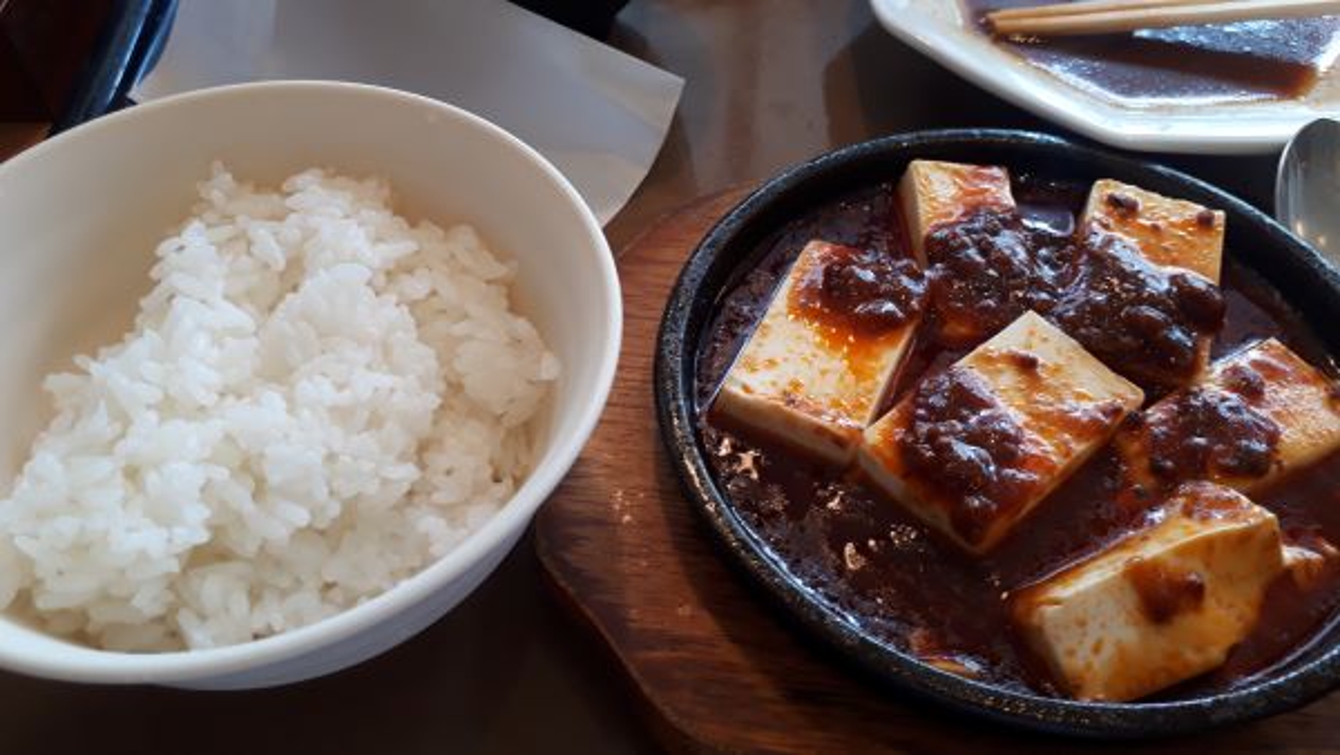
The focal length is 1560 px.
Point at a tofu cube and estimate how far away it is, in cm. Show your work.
Pixel: (997, 432)
Endpoints: (887, 494), (1106, 367)
Size in pixels = √((1106 − 887)² + (494 − 367)²) = 253 px
Real size ≈ 4.8 cm
Distance = focal length × real size / size in pixels = 1560 × 4.8 / 253 = 29.6 cm
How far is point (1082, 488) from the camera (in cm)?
30.0
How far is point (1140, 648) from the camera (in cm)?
27.5
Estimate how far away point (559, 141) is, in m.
0.395
